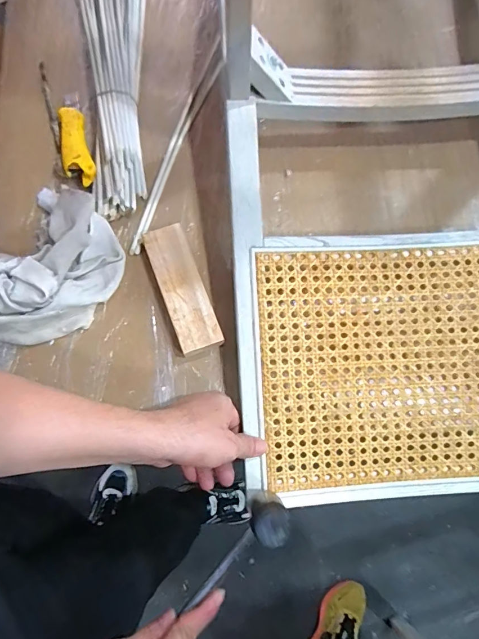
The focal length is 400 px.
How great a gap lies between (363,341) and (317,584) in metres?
0.929

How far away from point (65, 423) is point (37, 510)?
0.452 meters

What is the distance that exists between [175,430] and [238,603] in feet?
3.214

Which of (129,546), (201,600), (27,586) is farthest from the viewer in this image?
(129,546)

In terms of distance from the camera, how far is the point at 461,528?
1131 millimetres

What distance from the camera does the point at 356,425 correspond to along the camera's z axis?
45.2 cm

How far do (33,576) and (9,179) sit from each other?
0.512 meters

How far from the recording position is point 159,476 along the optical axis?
113.6 cm

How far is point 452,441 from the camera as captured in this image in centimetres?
45.8

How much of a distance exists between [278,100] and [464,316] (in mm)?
334

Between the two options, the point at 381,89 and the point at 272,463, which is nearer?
the point at 272,463

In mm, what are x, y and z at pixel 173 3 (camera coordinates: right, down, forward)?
(-107, -503, 689)

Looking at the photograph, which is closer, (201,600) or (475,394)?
(201,600)

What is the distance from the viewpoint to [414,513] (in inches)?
46.09

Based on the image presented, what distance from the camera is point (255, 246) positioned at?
18.39 inches

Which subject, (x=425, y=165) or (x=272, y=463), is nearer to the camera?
(x=272, y=463)

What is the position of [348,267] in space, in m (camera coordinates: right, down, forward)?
(0.127, -0.058, 0.476)

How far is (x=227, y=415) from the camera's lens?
1.315ft

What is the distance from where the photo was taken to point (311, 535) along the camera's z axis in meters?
1.104

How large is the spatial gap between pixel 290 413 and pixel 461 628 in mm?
1029

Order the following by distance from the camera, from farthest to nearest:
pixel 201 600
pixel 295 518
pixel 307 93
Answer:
1. pixel 295 518
2. pixel 307 93
3. pixel 201 600

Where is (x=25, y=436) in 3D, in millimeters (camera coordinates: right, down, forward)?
(-159, 88, 287)

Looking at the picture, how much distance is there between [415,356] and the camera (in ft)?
1.532
